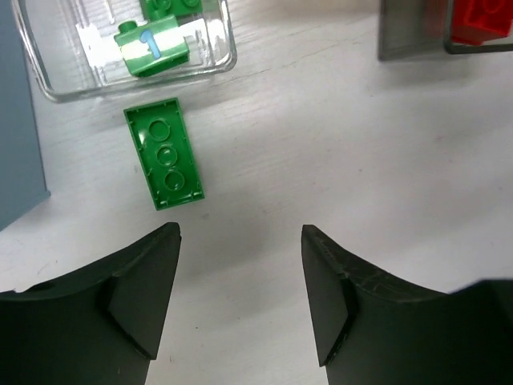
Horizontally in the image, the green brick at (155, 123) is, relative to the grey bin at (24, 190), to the right.
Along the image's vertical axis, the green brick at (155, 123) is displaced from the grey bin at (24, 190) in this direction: up.
